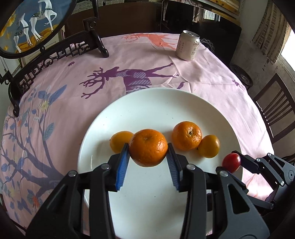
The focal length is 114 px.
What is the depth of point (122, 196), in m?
0.128
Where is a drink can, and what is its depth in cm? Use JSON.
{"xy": [187, 48], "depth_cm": 27.2}
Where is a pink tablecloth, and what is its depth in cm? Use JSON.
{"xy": [211, 77], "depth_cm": 26.6}
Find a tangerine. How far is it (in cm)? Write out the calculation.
Pixel: (186, 135)
Edges: (186, 120), (186, 151)
Apparent span = 151 − 120 = 31 px
True span ≈ 4.3 cm
Depth = focal length × true span / apparent span = 114 × 4.3 / 31 = 15.8 cm
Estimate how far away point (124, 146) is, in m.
0.110
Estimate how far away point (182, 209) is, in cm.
12.1
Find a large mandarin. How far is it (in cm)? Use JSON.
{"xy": [148, 147], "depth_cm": 10.0}
